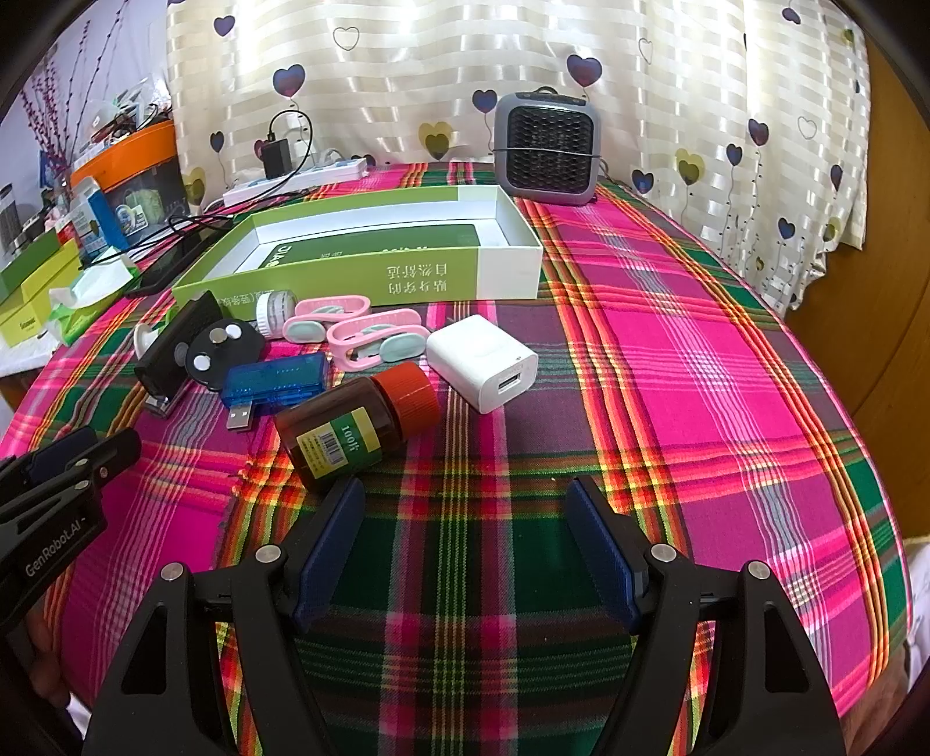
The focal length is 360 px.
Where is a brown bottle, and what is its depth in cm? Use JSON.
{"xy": [349, 428], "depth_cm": 11.0}
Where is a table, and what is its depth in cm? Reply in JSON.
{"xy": [727, 373], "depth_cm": 16.6}
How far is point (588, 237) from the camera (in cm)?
28.4
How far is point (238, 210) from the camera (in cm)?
41.8
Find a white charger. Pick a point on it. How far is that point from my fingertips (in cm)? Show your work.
Where the fingertips would meet: pixel (465, 488), depth ≈ 12.9 cm
White charger: pixel (483, 361), depth ≈ 14.2 cm
Forward = object depth − fingertip depth = 14.2 − 12.9 = 1.3 cm
Right of the fingertips ≈ 0.7 cm
Down from the fingertips ≈ -4.8 cm
Distance = √(forward² + right² + down²) = √(1.3² + 0.7² + (-4.8)²) = 5.0 cm
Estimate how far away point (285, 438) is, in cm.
10.2
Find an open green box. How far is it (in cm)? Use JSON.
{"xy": [372, 256], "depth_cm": 17.8}
